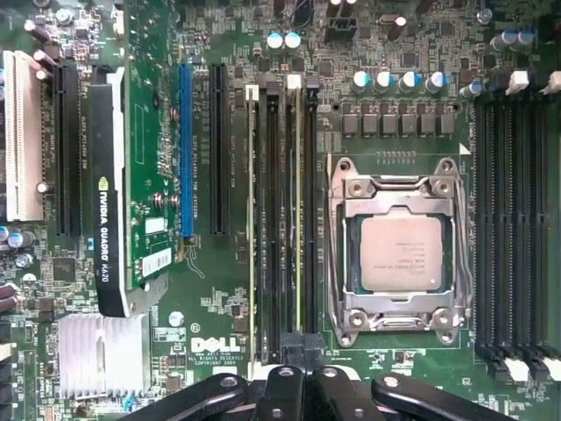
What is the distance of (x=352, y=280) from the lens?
0.186 meters

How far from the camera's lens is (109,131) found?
0.119 metres

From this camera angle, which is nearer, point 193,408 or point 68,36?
point 193,408

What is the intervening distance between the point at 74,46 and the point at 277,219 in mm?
145

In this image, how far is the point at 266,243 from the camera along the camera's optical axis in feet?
0.613

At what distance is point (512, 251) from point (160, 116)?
19.6cm

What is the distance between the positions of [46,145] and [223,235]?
0.358ft

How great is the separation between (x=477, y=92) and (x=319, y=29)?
0.090m

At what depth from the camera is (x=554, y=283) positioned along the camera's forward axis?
0.622 feet

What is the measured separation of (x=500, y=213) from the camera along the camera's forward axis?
0.616 feet

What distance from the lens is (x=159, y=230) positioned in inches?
5.76

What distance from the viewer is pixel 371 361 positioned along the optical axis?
19.1 cm

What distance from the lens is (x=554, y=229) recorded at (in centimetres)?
19.1

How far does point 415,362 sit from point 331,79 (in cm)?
16.3

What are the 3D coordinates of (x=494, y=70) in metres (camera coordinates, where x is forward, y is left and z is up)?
(0.189, -0.119, 0.080)

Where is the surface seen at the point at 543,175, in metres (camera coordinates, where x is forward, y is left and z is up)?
(0.188, -0.145, 0.022)

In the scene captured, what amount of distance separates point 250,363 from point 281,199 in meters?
0.092

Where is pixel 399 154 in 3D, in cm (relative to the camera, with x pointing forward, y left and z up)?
(18.9, -6.6, 3.3)

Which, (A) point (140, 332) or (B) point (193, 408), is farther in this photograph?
(A) point (140, 332)

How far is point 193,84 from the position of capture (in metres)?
0.188

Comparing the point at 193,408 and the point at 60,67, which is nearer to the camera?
the point at 193,408
